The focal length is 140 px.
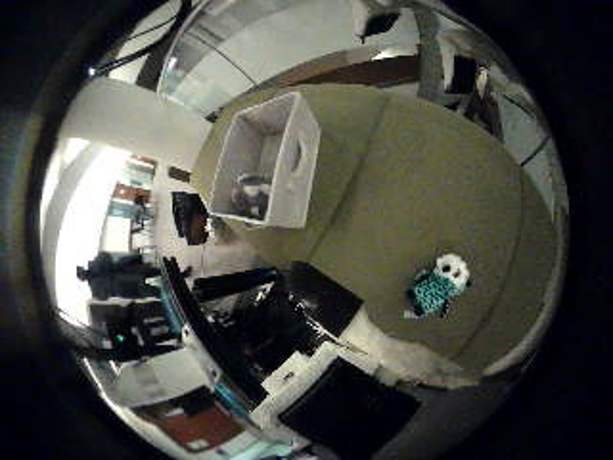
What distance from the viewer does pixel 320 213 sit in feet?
1.329

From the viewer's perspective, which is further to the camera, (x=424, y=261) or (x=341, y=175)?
(x=341, y=175)

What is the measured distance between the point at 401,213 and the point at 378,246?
0.322 ft

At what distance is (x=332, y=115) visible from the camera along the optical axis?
16.22 inches

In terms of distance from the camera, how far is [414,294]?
0.237 m

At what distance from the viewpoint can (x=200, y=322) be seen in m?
0.241

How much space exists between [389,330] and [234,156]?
68.8 cm

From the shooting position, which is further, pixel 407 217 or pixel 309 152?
pixel 309 152

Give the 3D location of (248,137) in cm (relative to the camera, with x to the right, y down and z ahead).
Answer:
(-19.4, -31.3, 43.6)

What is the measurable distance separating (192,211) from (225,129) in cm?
70.5

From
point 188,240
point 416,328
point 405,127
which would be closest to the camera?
point 416,328

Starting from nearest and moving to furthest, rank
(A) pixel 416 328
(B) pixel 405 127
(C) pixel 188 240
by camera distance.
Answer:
1. (A) pixel 416 328
2. (B) pixel 405 127
3. (C) pixel 188 240

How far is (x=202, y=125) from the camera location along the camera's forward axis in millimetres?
994

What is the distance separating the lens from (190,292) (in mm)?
300

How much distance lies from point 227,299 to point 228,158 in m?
1.354

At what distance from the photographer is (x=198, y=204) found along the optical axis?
113.0cm

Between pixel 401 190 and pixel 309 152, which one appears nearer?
pixel 401 190

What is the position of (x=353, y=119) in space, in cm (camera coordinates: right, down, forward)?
(16.0, -33.9, 37.8)

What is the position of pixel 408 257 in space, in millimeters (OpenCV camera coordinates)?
(251, 75, 290)

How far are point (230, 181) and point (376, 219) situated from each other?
1.459 ft

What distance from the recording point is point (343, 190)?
1.243ft

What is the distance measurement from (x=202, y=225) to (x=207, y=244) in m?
0.444

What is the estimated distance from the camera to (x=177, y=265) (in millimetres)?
349
